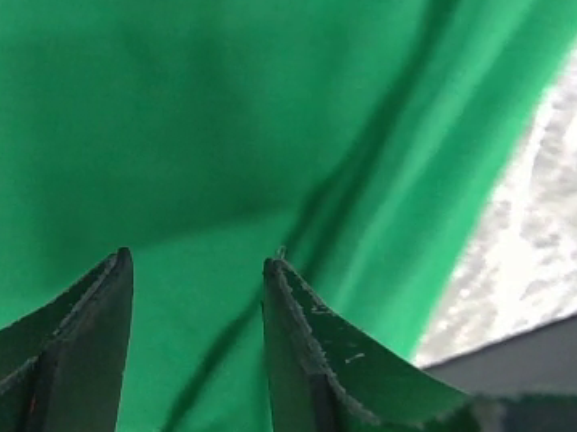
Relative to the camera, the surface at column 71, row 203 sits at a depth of 6 inches.
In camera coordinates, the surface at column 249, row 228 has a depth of 7 inches.
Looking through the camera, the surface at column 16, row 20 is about 5 inches away.
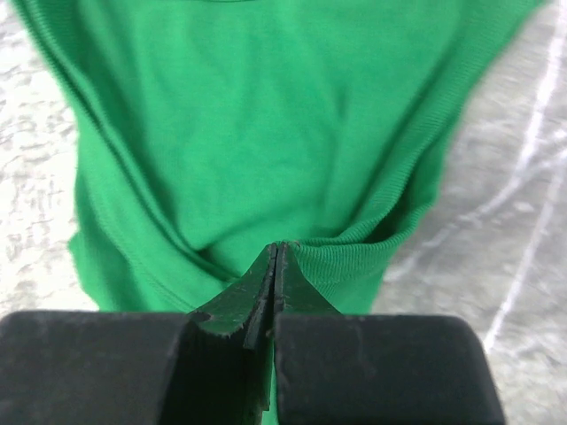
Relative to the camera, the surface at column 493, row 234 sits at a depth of 7 inches.
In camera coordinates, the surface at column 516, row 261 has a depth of 7 inches.
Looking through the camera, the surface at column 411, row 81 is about 7 inches away.
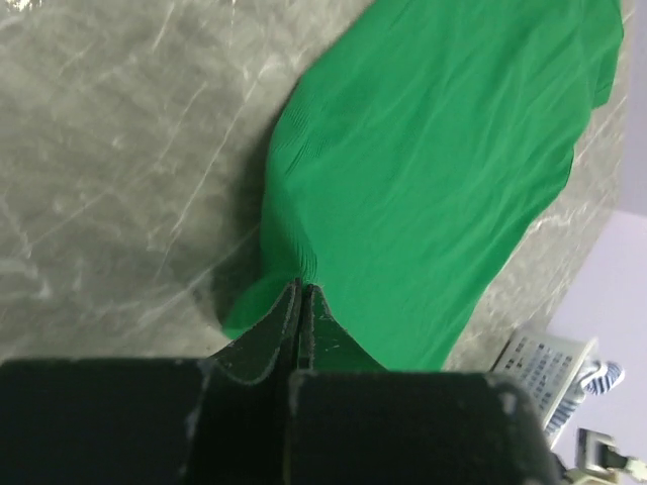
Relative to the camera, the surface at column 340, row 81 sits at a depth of 9 inches.
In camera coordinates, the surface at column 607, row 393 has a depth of 29 inches.
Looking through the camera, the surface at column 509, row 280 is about 22 inches away.
